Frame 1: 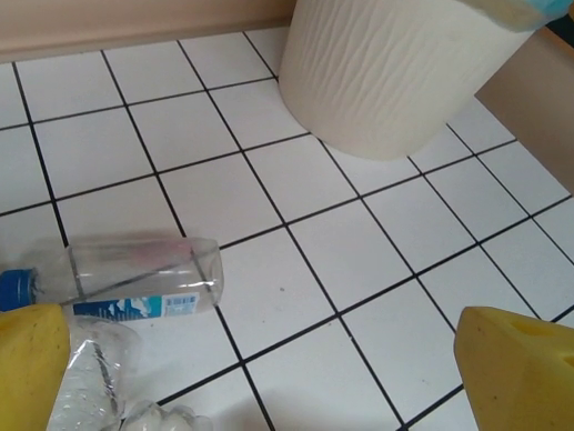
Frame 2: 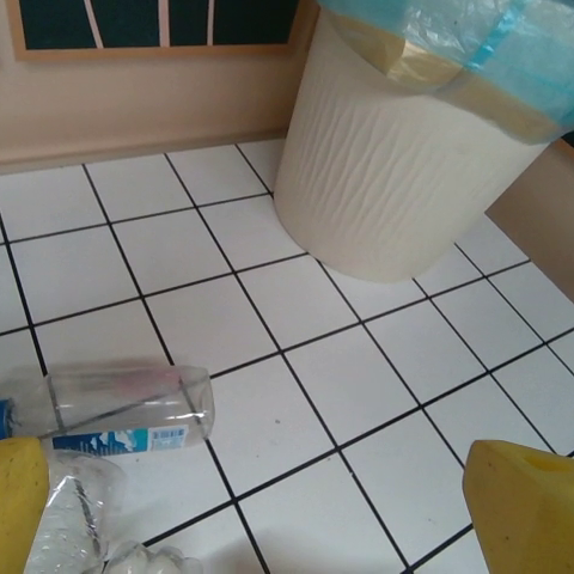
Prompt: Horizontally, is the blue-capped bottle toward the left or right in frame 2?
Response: left

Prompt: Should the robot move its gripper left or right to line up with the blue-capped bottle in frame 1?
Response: left

